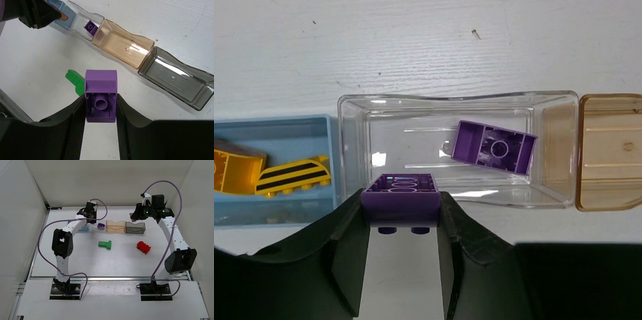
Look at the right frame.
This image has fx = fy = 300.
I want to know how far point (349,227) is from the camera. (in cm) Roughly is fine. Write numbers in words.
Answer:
Ten centimetres.
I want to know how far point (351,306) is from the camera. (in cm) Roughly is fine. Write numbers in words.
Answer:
Ten centimetres.
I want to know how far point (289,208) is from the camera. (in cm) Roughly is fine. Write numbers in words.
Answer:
Twenty-five centimetres.
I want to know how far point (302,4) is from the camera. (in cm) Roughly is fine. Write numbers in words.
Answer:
Twenty-five centimetres.
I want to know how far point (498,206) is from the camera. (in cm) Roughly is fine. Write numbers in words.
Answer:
Twenty-seven centimetres.
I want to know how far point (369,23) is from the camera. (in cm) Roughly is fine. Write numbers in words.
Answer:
Twenty-five centimetres.
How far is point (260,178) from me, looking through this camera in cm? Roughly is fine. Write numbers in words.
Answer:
Twenty-two centimetres.
